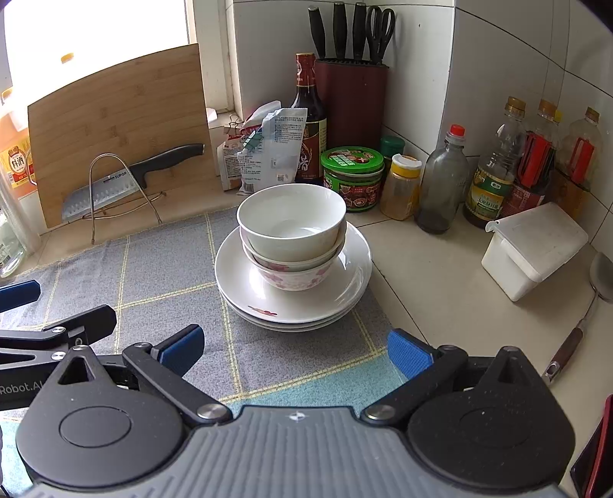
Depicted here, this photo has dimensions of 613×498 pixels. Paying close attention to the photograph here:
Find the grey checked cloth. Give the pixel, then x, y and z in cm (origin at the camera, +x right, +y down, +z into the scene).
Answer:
[164, 276], at (-18.5, 1.9, 37.3)

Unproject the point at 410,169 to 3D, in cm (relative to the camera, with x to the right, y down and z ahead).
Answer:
(17.0, -13.9, 38.7)

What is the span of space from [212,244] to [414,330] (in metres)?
0.30

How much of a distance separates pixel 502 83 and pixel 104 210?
0.78 metres

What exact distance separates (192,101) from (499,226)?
0.51 meters

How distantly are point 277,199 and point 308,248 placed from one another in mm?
92

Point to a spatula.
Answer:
[575, 329]

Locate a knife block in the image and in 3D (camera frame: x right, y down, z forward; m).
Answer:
(350, 99), at (0.093, -0.279, 0.425)

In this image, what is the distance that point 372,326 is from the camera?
0.31 meters

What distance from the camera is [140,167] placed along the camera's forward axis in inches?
15.69

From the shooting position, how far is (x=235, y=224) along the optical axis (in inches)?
17.61

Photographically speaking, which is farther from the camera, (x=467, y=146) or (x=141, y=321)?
(x=467, y=146)

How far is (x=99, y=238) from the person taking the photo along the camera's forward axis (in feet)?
1.45

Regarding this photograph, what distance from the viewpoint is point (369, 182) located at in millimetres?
423

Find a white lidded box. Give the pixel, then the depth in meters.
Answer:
[532,248], 0.287 meters

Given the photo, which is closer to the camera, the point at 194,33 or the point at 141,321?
the point at 141,321

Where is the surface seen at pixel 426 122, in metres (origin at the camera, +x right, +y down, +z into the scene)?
(0.205, -0.222, 0.378)

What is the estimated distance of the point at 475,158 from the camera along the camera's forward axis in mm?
394

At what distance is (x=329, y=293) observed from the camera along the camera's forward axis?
31.8 cm

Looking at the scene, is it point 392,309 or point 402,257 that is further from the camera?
point 402,257

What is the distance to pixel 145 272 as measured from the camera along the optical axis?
379 millimetres
